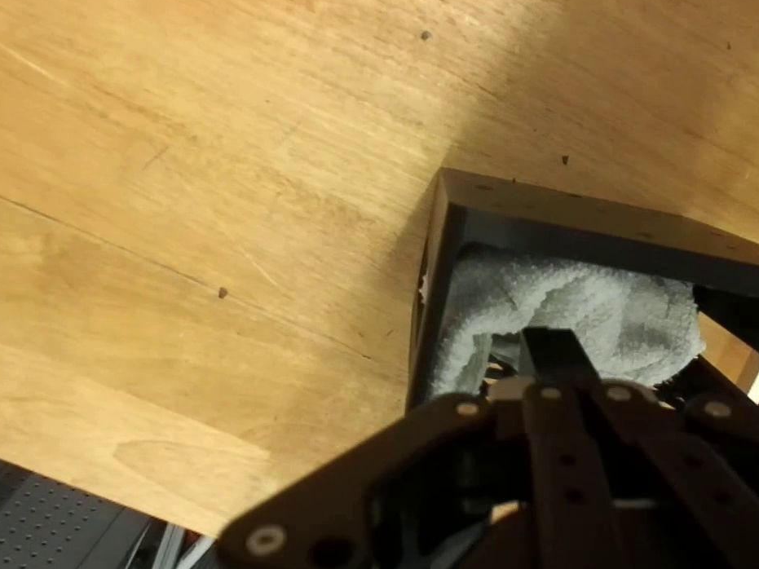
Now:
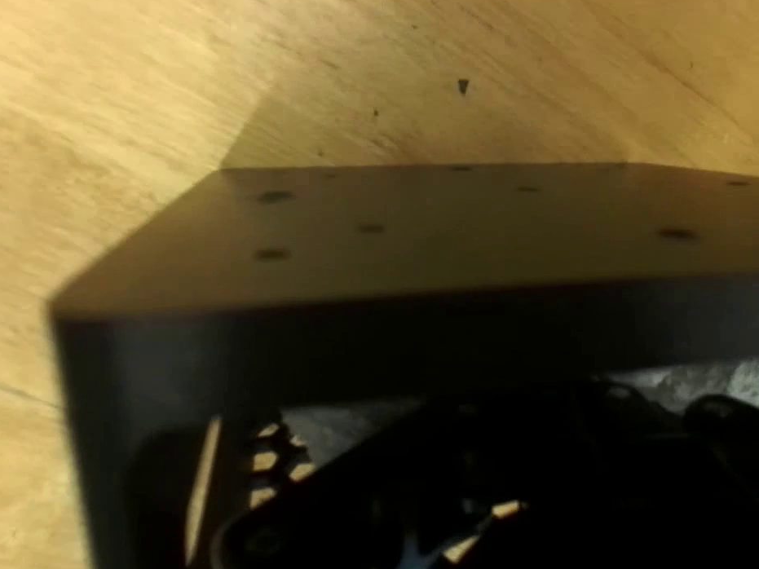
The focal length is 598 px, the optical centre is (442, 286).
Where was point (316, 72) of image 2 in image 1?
[478, 160]
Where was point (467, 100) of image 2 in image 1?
[568, 167]
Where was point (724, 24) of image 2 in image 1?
[738, 103]
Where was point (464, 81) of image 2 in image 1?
[565, 156]
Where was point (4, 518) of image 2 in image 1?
[321, 405]
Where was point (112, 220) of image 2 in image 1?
[376, 246]
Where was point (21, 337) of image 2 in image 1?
[332, 309]
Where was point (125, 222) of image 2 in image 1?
[382, 247]
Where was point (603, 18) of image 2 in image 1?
[652, 110]
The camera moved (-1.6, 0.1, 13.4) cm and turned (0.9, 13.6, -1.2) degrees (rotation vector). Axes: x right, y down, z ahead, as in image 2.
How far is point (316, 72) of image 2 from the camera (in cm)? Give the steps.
Match in image 1: (478, 160)
Lens distortion: small
With the camera's turn undone = (478, 160) rotated by (-0.9, -13.6, 1.2) degrees = (338, 167)
Disparity in y = 167 - 72 = 95 px
Pixels from centre = 167 - 286 = -119 px
Depth = (focal length * move down - pixels from centre * move ahead) / disparity = (598 * 0.1 - (-119) * 13.4) / 95 = (59.8 - (-1594.6)) / 95 = 1654.4 / 95 = 17.4 cm
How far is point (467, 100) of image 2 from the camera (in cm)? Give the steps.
Match in image 1: (568, 167)
Lens distortion: small
With the camera's turn undone = (568, 167) rotated by (-0.9, -13.6, 1.2) degrees = (426, 180)
Disparity in y = 180 - 100 = 80 px
Pixels from centre = 180 - 286 = -106 px
Depth = (focal length * move down - pixels from centre * move ahead) / disparity = (598 * 0.1 - (-106) * 13.4) / 80 = (59.8 - (-1420.4)) / 80 = 1480.2 / 80 = 18.5 cm
